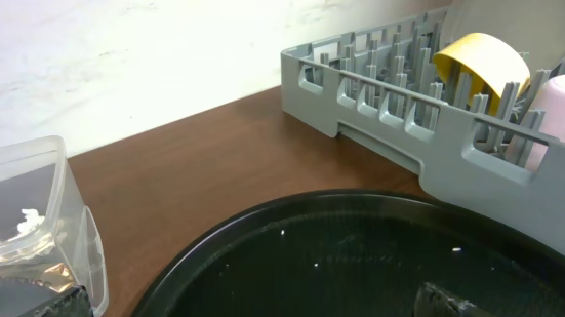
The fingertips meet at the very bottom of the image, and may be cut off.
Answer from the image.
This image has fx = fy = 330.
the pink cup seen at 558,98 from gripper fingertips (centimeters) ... 36.8
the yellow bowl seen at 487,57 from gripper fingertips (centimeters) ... 44.8
